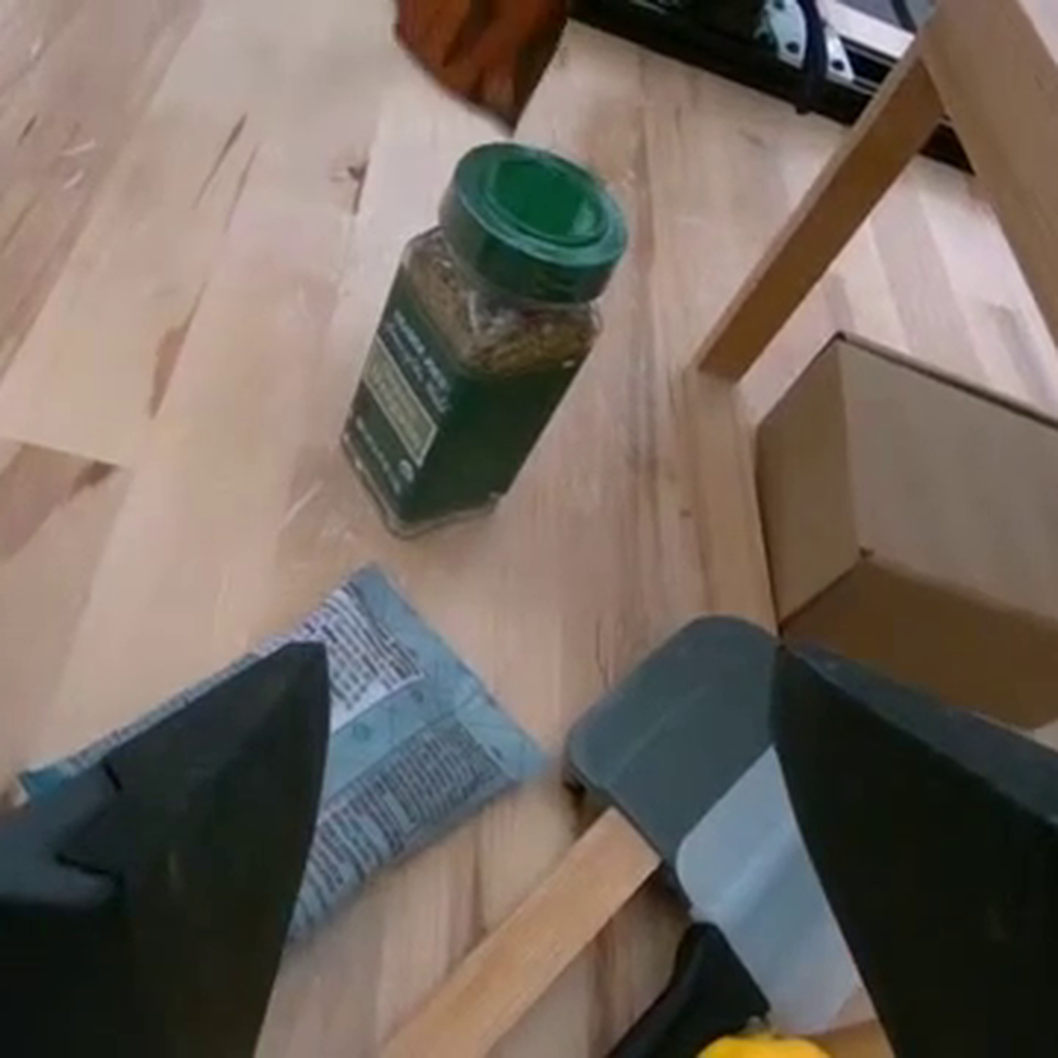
Q1. If you stood in front of the camera facing into its lens, which hand would be on the side of the box at (950, 577): right or left?
A1. left

Q2. Moving sideways, through which edge could the box at (950, 577) leave the frame only after the longer trip: right or left?
A2. left

